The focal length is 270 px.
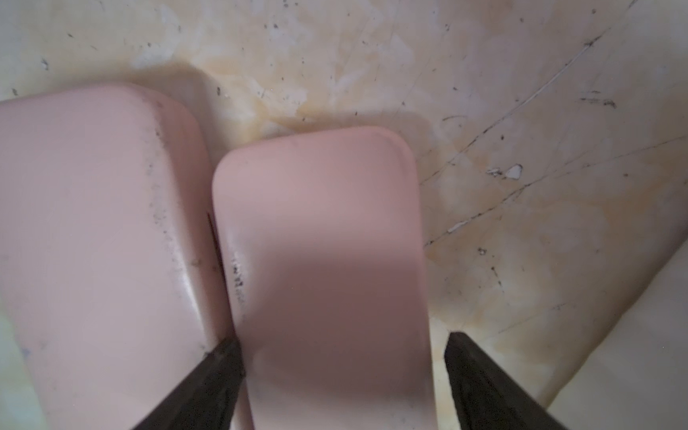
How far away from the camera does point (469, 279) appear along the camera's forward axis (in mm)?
125

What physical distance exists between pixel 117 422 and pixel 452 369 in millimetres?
121

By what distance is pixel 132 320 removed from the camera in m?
0.092

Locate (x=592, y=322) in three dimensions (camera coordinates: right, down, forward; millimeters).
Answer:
(118, 48, 131)

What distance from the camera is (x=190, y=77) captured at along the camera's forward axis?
0.106 metres

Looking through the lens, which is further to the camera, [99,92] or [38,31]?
[38,31]

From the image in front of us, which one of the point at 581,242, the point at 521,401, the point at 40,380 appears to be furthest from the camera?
the point at 581,242

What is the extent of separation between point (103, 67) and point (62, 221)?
0.060 meters

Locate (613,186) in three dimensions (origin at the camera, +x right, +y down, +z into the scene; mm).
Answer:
(122, -12, 122)

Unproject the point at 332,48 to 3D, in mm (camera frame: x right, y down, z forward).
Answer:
(-5, -64, 107)

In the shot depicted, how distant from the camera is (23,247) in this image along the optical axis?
0.087 meters

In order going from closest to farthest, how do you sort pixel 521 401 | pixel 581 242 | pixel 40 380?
pixel 521 401, pixel 40 380, pixel 581 242

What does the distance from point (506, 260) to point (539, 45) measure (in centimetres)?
8.7

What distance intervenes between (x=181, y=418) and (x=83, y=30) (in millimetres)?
135

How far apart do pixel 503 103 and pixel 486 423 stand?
110 mm

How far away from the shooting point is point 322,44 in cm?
10.7

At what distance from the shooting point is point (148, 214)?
8.7 centimetres

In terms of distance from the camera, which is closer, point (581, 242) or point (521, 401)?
point (521, 401)

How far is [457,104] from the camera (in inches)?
4.46

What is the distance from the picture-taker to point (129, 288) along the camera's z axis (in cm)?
9.0

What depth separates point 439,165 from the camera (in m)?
0.117

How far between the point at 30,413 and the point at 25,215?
10.3cm

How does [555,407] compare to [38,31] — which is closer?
[38,31]
